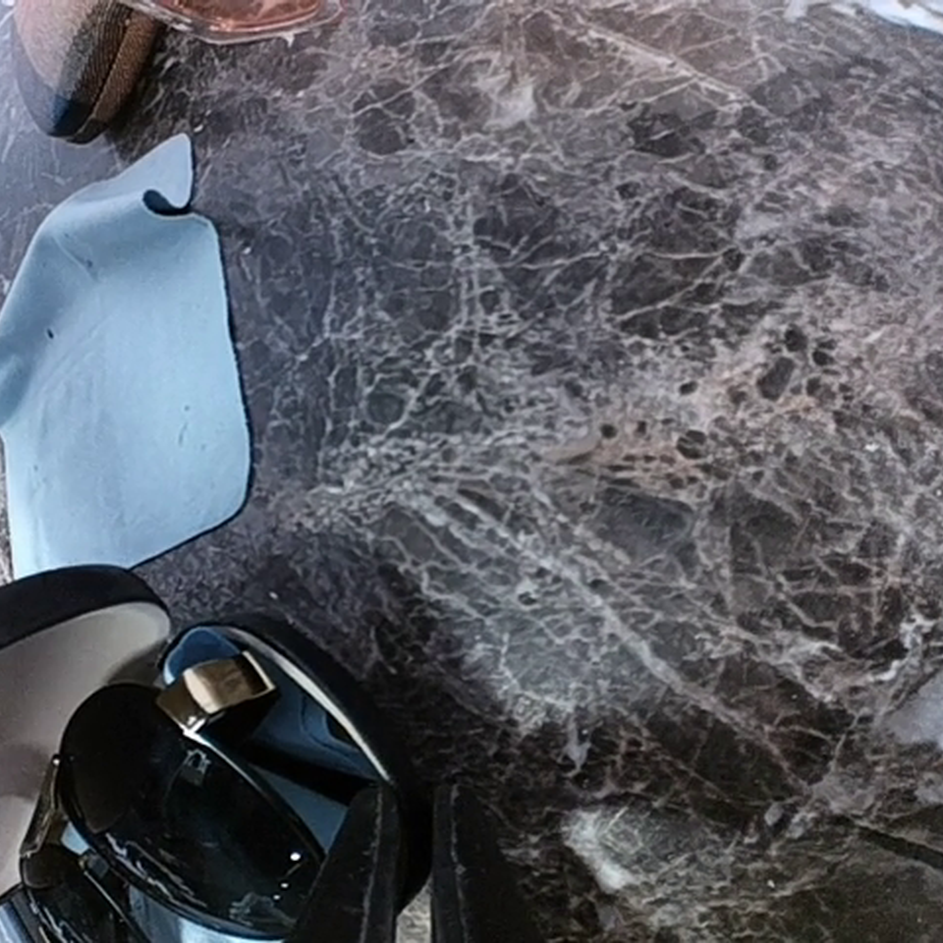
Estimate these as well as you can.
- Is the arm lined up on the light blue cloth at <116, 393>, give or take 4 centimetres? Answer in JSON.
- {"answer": false}
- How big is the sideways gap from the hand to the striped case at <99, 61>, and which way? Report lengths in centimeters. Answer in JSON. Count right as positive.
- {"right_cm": -9.0}
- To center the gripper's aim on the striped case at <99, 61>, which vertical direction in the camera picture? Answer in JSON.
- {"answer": "up"}
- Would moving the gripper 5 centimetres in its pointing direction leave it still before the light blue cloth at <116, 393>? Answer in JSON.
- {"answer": true}
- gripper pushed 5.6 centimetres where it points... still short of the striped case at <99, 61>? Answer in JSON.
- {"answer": true}
